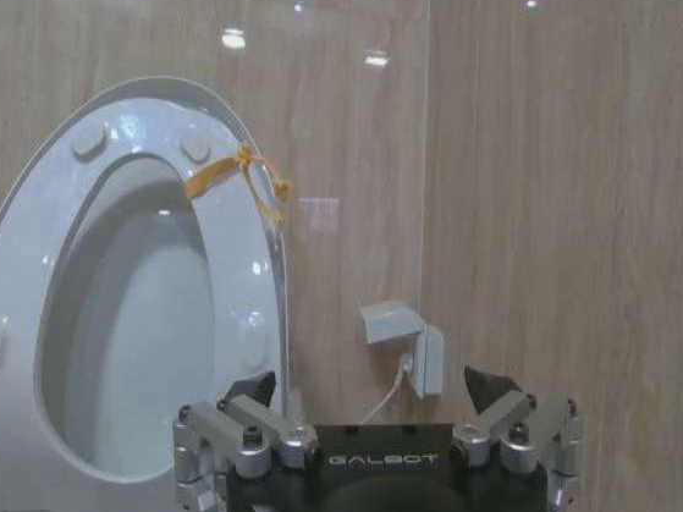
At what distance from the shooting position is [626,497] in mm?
315

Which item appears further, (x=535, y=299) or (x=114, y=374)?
(x=114, y=374)

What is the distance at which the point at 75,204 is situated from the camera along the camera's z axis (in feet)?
1.648

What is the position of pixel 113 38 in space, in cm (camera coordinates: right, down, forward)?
(-46.1, -33.0, 81.2)

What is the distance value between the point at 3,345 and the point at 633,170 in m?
0.656

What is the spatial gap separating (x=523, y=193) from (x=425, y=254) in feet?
1.202

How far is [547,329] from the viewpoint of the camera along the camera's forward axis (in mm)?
429

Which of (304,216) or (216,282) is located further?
(304,216)

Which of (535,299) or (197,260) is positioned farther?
(197,260)

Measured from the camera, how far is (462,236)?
667 millimetres

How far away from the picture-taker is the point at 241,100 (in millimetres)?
848

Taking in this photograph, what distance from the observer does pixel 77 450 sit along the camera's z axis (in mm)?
526

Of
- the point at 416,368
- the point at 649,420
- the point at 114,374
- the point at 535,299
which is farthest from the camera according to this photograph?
the point at 416,368

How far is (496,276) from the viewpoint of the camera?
54.9 centimetres

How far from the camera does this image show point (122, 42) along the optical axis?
81.5 centimetres

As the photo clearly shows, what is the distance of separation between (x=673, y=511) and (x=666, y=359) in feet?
0.270

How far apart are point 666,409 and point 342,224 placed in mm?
647

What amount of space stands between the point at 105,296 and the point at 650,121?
64.6 centimetres

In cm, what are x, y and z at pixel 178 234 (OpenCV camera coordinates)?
(-23.8, -2.4, 58.8)

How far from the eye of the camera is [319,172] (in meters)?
0.867

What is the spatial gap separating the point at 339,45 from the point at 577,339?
0.682 meters

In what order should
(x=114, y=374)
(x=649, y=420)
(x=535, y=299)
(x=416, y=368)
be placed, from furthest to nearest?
1. (x=416, y=368)
2. (x=114, y=374)
3. (x=535, y=299)
4. (x=649, y=420)

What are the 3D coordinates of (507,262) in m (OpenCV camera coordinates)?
(0.224, 0.006, 0.520)
